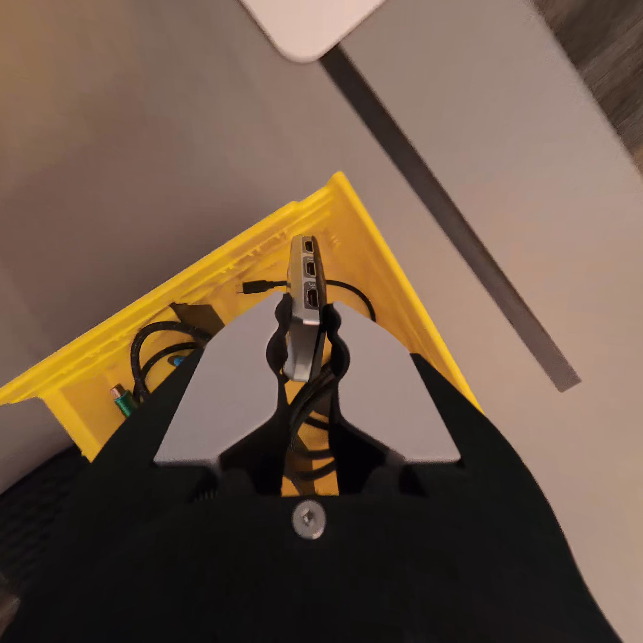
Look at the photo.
Pick the nearer of point [13, 29] and point [156, 572].
point [156, 572]
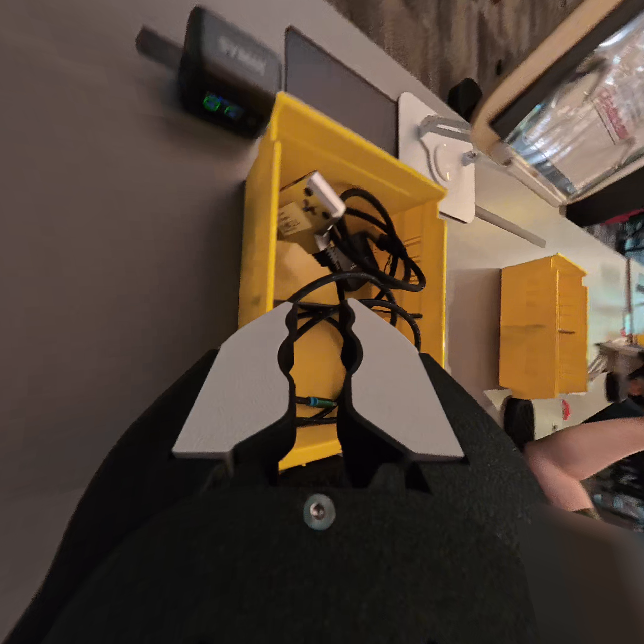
Pick the nearer of point [57, 365] and point [247, 442].
point [247, 442]
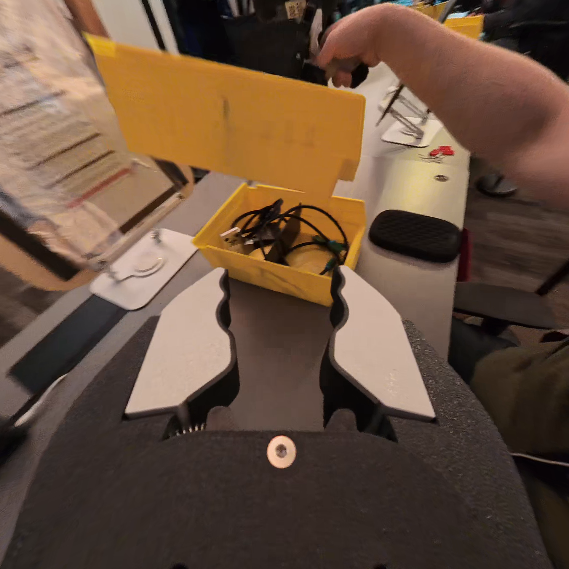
Pick the nearer of point [422, 138] and point [407, 560].
point [407, 560]
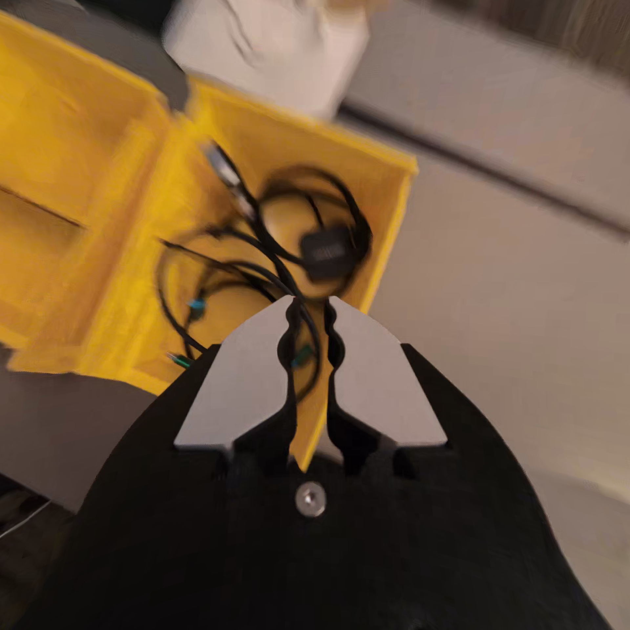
Pick the nearer of point [90, 299] and point [223, 75].
point [90, 299]
